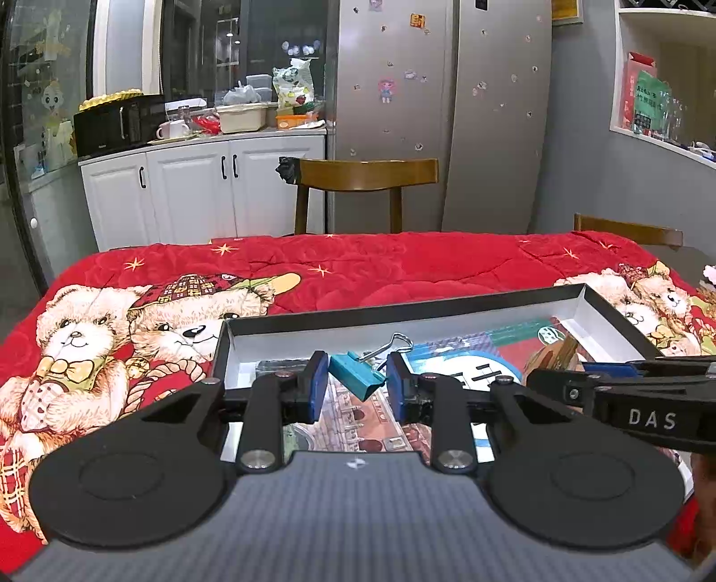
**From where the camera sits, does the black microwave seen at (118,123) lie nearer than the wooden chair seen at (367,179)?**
no

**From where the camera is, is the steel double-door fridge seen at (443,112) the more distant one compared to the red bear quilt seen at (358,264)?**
yes

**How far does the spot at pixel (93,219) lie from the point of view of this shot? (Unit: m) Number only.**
1.391

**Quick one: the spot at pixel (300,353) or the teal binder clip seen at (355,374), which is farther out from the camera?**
spot at pixel (300,353)

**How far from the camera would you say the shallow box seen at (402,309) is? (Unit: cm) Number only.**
23.5

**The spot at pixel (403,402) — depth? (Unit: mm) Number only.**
101

